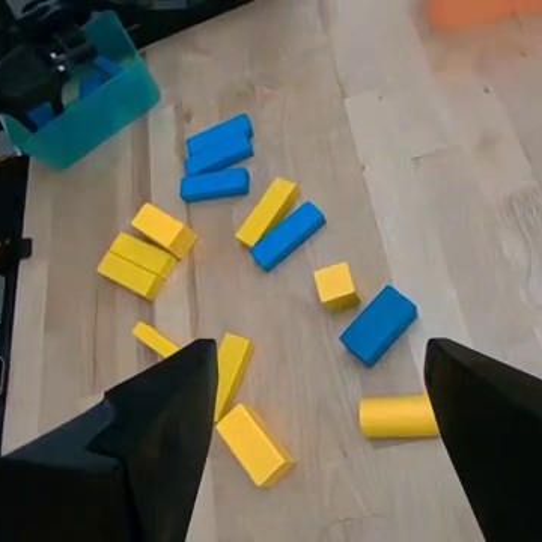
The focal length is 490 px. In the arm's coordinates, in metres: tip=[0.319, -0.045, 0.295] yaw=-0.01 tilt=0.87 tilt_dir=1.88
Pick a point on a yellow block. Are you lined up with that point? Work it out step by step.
Yellow block: pixel (399, 414)
Going straight down, the gripper lands at: (431, 463)
Offset right in the image ≈ -0.016 m
Offset up in the image ≈ 0.033 m
Image right, in the arm's axes = (cos(yaw), sin(yaw)) = (cos(-0.01), sin(-0.01)) = (1.000, -0.010)
Image up, in the arm's axes = (-sin(yaw), cos(yaw)) = (0.010, 1.000)
Move = offset right * image right + offset up * image up = -0.016 * (1.000, -0.010) + 0.033 * (0.010, 1.000) = (-0.016, 0.033) m
New position = tip + move = (0.319, -0.045) + (-0.016, 0.033) = (0.303, -0.012) m
Length of the move = sqrt((-0.016)^2 + 0.033^2) = 0.037 m
Lined up (within 0.02 m)? 0.037 >= 0.02, so no
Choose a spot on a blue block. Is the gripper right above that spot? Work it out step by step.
Blue block: pixel (380, 322)
Going straight down, the gripper lands at: (431, 463)
Offset right in the image ≈ -0.024 m
Offset up in the image ≈ 0.103 m
Image right, in the arm's axes = (cos(yaw), sin(yaw)) = (cos(-0.01), sin(-0.01)) = (1.000, -0.010)
Image up, in the arm's axes = (-sin(yaw), cos(yaw)) = (0.010, 1.000)
Move = offset right * image right + offset up * image up = -0.024 * (1.000, -0.010) + 0.103 * (0.010, 1.000) = (-0.023, 0.103) m
New position = tip + move = (0.319, -0.045) + (-0.023, 0.103) = (0.296, 0.058) m
Length of the move = sqrt((-0.023)^2 + 0.103^2) = 0.106 m
Lined up (within 0.02 m)? 0.106 >= 0.02, so no
